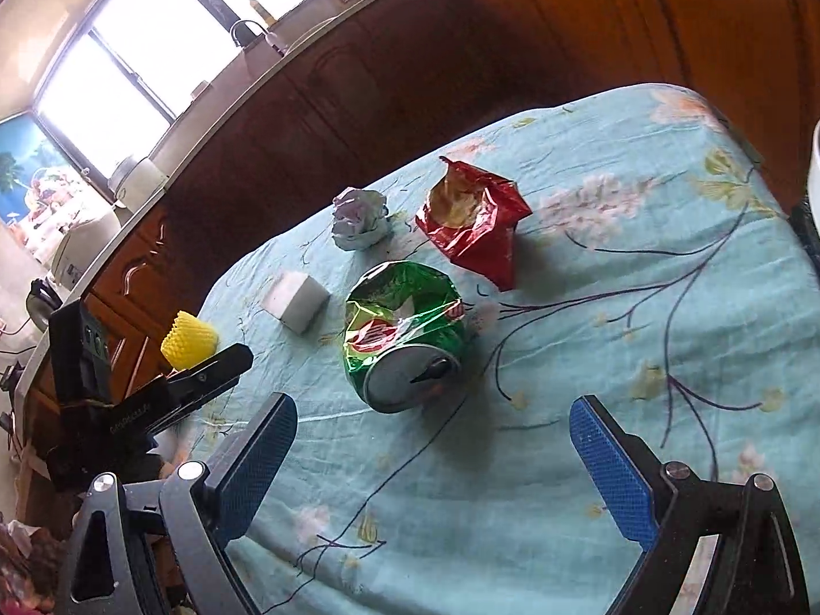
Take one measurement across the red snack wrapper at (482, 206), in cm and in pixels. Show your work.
Real size ≈ 6.1 cm
Edge pixels: (459, 265), (496, 174)
Apparent size = sqrt((496 - 459)^2 + (265 - 174)^2) = 98 px
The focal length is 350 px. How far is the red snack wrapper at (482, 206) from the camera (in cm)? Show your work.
Distance from the camera = focal length * real size / apparent size = 350 * 6.1 / 98 = 21.8 cm
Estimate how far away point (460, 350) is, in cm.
18.2
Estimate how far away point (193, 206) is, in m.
1.224
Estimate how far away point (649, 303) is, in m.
0.148
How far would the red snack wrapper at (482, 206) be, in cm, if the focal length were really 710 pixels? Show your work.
Distance from the camera = focal length * real size / apparent size = 710 * 6.1 / 98 = 44.2 cm
